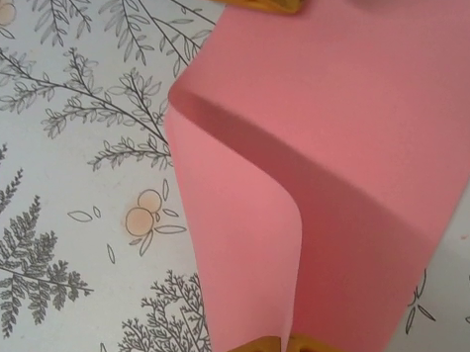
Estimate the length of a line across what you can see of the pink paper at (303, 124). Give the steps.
Physical span ≈ 9.9 cm
Endpoints: (188, 68), (457, 199)
Span in the image = √((457 - 188)² + (199 - 68)²) = 299 px
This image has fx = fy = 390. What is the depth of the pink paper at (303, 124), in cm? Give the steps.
Depth = focal length × physical span / span in the image = 390 × 9.9 / 299 = 12.9 cm
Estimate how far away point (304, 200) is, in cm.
12.1
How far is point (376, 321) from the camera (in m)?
0.11
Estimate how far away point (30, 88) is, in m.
0.15
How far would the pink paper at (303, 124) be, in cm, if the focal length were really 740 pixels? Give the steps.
Depth = focal length × physical span / span in the image = 740 × 9.9 / 299 = 24.5 cm
